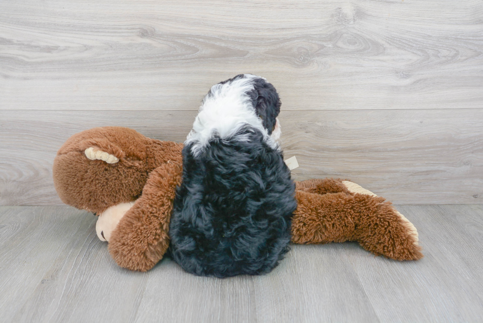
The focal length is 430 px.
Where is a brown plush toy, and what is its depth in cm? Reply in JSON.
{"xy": [151, 192], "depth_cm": 62.3}
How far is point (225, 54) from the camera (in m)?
0.722
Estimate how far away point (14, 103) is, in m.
0.748
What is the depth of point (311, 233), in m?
0.664
